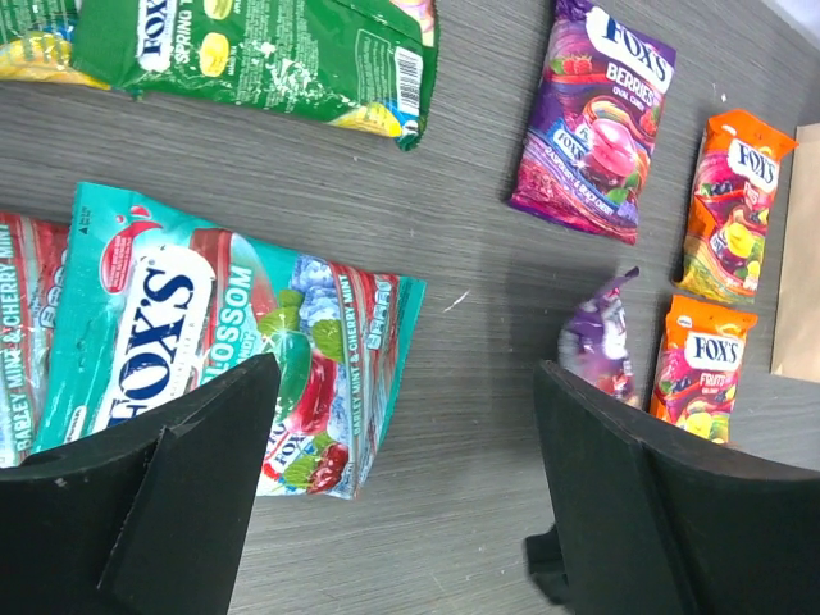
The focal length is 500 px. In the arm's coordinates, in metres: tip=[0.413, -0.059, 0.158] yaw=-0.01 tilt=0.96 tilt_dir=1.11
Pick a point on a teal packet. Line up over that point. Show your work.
Teal packet: pixel (174, 297)
Where the gripper would land: (282, 332)
Error right in the image ≈ -0.049 m
Error up in the image ≈ 0.018 m
Image right, in the arm's axes = (cos(yaw), sin(yaw)) = (cos(-0.01), sin(-0.01)) = (1.000, -0.010)
Image up, in the arm's axes = (-sin(yaw), cos(yaw)) = (0.010, 1.000)
Move = error right * image right + error up * image up = -0.049 * (1.000, -0.010) + 0.018 * (0.010, 1.000) = (-0.049, 0.018) m
Goal = tip + move = (0.413, -0.059) + (-0.049, 0.018) = (0.364, -0.041) m
Distance to move = sqrt((-0.049)^2 + 0.018^2) = 0.052 m
Already lined up (within 0.02 m)? 0.052 >= 0.02, so no
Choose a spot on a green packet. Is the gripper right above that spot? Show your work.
Green packet: pixel (340, 63)
Where the gripper would land: (282, 332)
Error right in the image ≈ 0.026 m
Error up in the image ≈ 0.132 m
Image right, in the arm's axes = (cos(yaw), sin(yaw)) = (cos(-0.01), sin(-0.01)) = (1.000, -0.010)
Image up, in the arm's axes = (-sin(yaw), cos(yaw)) = (0.010, 1.000)
Move = error right * image right + error up * image up = 0.026 * (1.000, -0.010) + 0.132 * (0.010, 1.000) = (0.027, 0.132) m
Goal = tip + move = (0.413, -0.059) + (0.027, 0.132) = (0.440, 0.073) m
Distance to move = sqrt(0.027^2 + 0.132^2) = 0.135 m
Lined up (within 0.02 m)? 0.135 >= 0.02, so no
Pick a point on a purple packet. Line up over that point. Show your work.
Purple packet: pixel (607, 73)
Where the gripper would land: (282, 332)
Error right in the image ≈ 0.222 m
Error up in the image ≈ 0.168 m
Image right, in the arm's axes = (cos(yaw), sin(yaw)) = (cos(-0.01), sin(-0.01)) = (1.000, -0.010)
Image up, in the arm's axes = (-sin(yaw), cos(yaw)) = (0.010, 1.000)
Move = error right * image right + error up * image up = 0.222 * (1.000, -0.010) + 0.168 * (0.010, 1.000) = (0.224, 0.166) m
Goal = tip + move = (0.413, -0.059) + (0.224, 0.166) = (0.637, 0.107) m
Distance to move = sqrt(0.224^2 + 0.166^2) = 0.279 m
Already lined up (within 0.02 m)? 0.279 >= 0.02, so no
